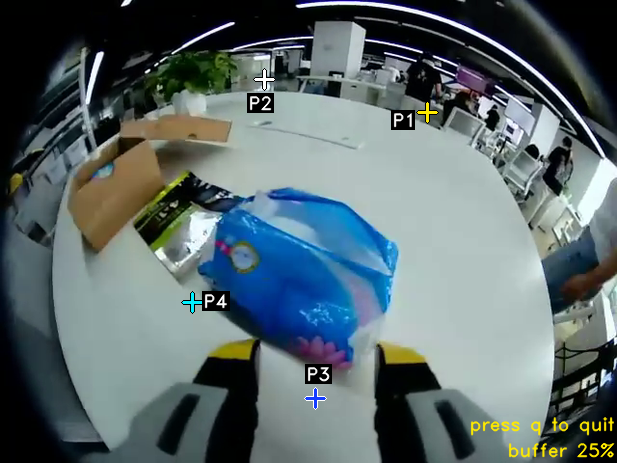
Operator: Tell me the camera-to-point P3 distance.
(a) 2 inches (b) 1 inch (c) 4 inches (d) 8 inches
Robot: c
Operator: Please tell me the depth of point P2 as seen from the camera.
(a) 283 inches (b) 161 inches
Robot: b
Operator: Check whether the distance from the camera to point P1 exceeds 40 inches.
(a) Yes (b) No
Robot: a
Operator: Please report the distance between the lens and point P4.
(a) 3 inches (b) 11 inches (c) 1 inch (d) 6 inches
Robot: d
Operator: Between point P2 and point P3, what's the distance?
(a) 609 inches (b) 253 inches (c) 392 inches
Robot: b
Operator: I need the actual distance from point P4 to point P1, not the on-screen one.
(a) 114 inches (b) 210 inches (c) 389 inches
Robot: a
